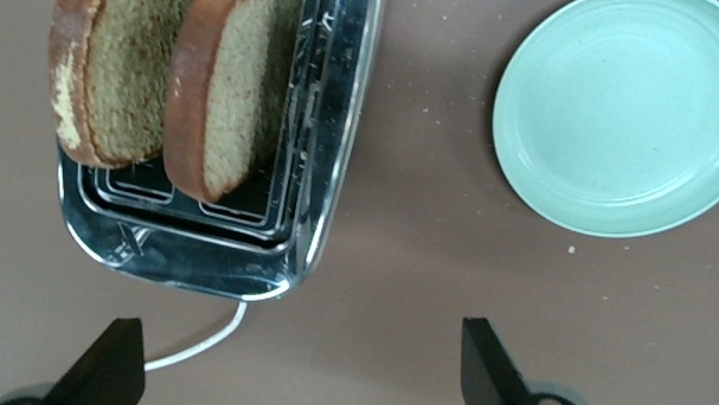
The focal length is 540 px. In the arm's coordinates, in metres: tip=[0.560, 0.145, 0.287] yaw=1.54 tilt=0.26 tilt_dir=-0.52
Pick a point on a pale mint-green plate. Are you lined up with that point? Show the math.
Pale mint-green plate: pixel (634, 99)
Where the gripper would land: (348, 169)
Error right in the image ≈ 0.206 m
Error up in the image ≈ -0.006 m (measured in the arm's xy plane; from this camera angle, the point appears above the landing spot)
Image right, in the arm's axes = (cos(yaw), sin(yaw)) = (cos(1.54), sin(1.54)) = (0.031, 1.000)
Image up, in the arm's axes = (-sin(yaw), cos(yaw)) = (-1.000, 0.031)
Move = error right * image right + error up * image up = 0.206 * (0.031, 1.000) + (-0.006) * (-1.000, 0.031) = (0.012, 0.206) m
New position = tip + move = (0.560, 0.145) + (0.012, 0.206) = (0.572, 0.351) m
Length of the move = sqrt(0.012^2 + 0.206^2) = 0.206 m
Lined up (within 0.02 m)? 0.206 >= 0.02, so no
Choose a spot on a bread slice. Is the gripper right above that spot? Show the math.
Bread slice: pixel (121, 0)
Where the gripper would land: (348, 169)
Error right in the image ≈ -0.092 m
Error up in the image ≈ 0.091 m
Image right, in the arm's axes = (cos(yaw), sin(yaw)) = (cos(1.54), sin(1.54)) = (0.031, 1.000)
Image up, in the arm's axes = (-sin(yaw), cos(yaw)) = (-1.000, 0.031)
Move = error right * image right + error up * image up = -0.092 * (0.031, 1.000) + 0.091 * (-1.000, 0.031) = (-0.094, -0.089) m
New position = tip + move = (0.560, 0.145) + (-0.094, -0.089) = (0.466, 0.056) m
Length of the move = sqrt((-0.094)^2 + (-0.089)^2) = 0.129 m
Lined up (within 0.02 m)? 0.129 >= 0.02, so no
